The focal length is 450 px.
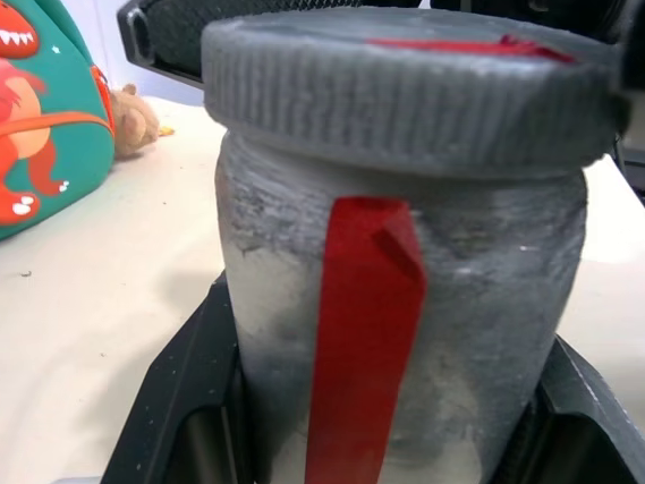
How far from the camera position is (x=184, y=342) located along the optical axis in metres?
0.067

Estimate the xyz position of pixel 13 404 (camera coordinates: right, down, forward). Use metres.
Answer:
(-0.127, 0.067, 0.181)

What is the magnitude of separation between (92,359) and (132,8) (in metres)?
0.186

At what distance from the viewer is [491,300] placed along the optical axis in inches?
2.06

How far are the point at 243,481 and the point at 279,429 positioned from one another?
1.2cm

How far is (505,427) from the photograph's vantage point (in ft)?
0.200

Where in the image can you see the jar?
(404, 313)

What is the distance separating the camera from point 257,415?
0.065 meters

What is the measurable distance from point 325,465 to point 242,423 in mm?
13

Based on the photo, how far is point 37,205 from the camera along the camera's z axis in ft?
0.977

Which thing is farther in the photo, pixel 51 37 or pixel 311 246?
pixel 51 37

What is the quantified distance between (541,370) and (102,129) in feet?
1.156

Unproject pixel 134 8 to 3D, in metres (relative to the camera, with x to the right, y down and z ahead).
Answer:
(-0.026, -0.033, 0.062)

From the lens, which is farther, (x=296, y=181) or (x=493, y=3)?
(x=493, y=3)

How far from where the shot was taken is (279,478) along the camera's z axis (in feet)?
0.219

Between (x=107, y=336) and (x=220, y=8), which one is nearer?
(x=220, y=8)

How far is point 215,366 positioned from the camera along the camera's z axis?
63 mm

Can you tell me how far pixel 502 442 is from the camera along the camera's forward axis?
6.3 centimetres
